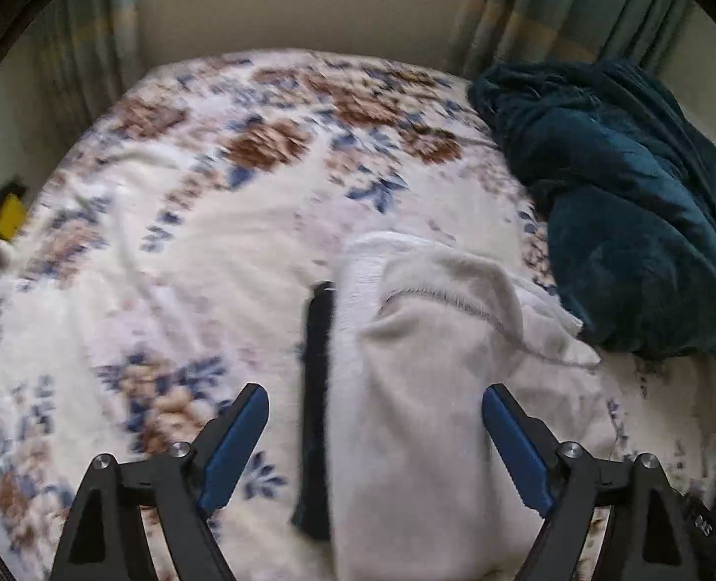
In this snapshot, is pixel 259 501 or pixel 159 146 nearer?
pixel 259 501

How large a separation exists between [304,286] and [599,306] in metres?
0.44

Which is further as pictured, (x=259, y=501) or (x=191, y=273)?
(x=191, y=273)

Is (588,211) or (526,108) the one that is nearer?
(588,211)

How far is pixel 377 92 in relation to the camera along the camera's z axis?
2.342ft

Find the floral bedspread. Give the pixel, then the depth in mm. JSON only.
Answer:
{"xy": [182, 242], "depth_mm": 408}

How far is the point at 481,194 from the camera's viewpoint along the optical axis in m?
0.55

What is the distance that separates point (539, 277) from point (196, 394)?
52.4 centimetres

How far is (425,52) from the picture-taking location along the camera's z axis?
89.1 centimetres

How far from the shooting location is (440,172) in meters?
0.56

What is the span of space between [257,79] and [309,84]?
0.16m

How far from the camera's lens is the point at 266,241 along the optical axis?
0.42 m

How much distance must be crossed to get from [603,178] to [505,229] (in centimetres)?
20.9

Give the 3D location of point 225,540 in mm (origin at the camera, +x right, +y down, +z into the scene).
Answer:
(-146, 263, 220)

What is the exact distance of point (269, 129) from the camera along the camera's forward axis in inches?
22.52

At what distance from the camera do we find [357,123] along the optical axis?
620mm

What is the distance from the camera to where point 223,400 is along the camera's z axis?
0.31 m

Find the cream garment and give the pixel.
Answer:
(421,411)

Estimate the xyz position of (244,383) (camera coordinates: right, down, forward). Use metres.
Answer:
(-0.131, 0.105, 0.321)
